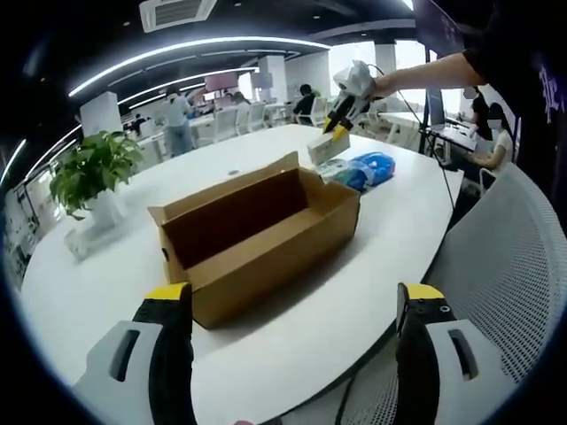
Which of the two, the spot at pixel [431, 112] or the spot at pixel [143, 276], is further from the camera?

the spot at pixel [431, 112]

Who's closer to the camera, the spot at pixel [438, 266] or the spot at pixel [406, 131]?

the spot at pixel [438, 266]

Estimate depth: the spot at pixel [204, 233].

about 29.5 cm

